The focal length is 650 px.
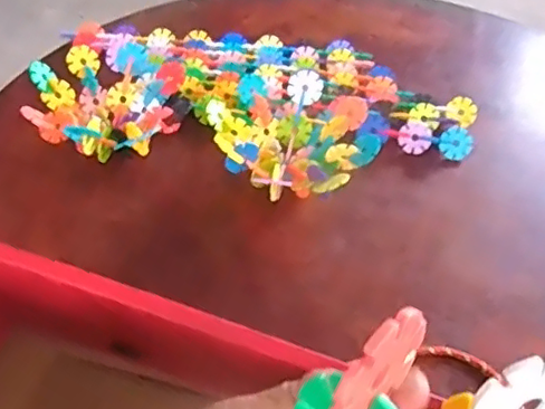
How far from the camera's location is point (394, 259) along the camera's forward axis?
560mm

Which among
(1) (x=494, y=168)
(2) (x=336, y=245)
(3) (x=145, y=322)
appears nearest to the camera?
(3) (x=145, y=322)

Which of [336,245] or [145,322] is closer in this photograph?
[145,322]

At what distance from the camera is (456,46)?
78.4cm

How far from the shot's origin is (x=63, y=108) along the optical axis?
1.936 ft

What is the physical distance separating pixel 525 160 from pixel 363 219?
7.43 inches

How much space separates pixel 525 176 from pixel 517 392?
51.7cm

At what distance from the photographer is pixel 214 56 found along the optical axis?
0.706 meters

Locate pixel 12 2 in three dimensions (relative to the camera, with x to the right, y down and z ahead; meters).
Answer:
(-0.677, -0.526, 1.655)

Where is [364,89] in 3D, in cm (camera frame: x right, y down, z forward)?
(9.5, -11.9, 69.0)

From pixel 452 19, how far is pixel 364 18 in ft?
0.350

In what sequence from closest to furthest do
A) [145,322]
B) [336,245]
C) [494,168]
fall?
[145,322] → [336,245] → [494,168]

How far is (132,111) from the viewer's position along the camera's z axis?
615 mm

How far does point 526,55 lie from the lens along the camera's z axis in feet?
2.574

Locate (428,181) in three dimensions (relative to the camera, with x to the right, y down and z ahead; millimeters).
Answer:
(148, -22, 637)

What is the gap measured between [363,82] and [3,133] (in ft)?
1.213

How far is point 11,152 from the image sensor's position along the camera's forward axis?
0.603 meters

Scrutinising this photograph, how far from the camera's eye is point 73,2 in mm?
1690

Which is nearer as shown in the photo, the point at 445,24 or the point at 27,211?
the point at 27,211

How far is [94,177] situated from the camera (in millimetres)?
595

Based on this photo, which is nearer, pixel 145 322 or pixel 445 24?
pixel 145 322

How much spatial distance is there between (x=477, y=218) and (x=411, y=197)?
61 mm

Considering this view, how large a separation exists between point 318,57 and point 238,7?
15.4 cm
